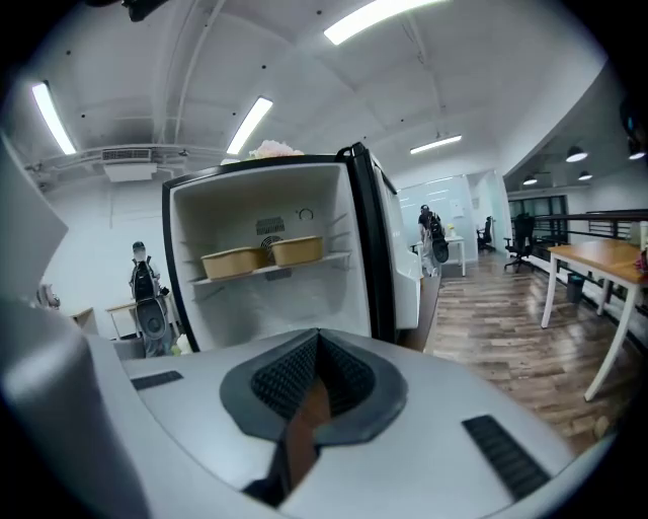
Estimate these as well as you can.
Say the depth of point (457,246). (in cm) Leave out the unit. 293.4
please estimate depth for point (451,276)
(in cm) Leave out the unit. 257.6
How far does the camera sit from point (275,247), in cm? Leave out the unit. 30.1
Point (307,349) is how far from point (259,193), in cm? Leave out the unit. 36.6
